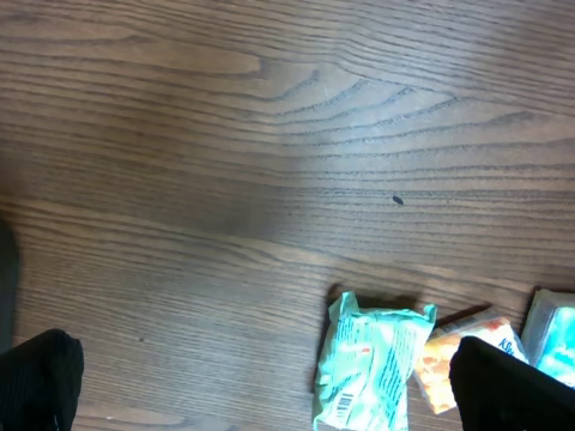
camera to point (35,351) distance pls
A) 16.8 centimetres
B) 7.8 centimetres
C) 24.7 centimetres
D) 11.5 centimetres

B)

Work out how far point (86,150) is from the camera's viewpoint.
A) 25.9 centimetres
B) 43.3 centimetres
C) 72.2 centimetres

A)

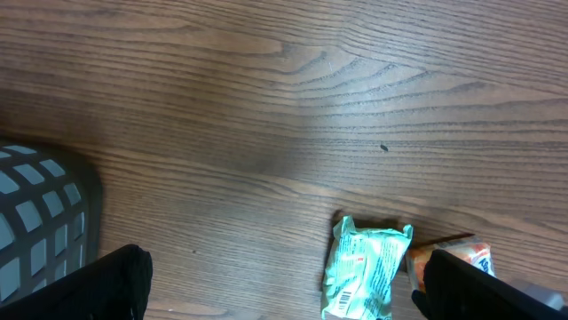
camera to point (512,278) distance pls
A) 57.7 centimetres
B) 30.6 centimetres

B)

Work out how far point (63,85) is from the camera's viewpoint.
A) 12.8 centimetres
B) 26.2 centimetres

B)

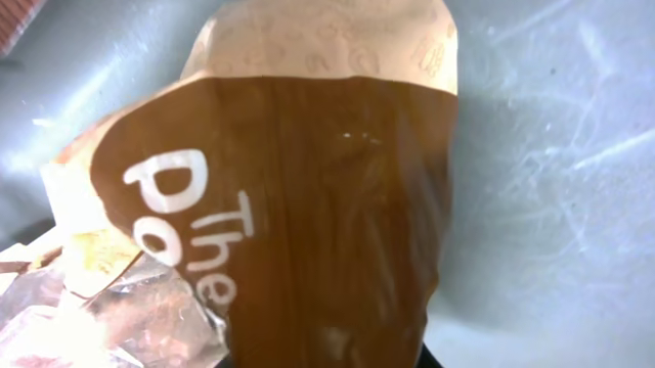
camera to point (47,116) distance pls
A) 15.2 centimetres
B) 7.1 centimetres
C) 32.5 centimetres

A)

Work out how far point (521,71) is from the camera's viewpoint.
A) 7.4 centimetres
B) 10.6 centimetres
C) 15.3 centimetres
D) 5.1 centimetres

B)

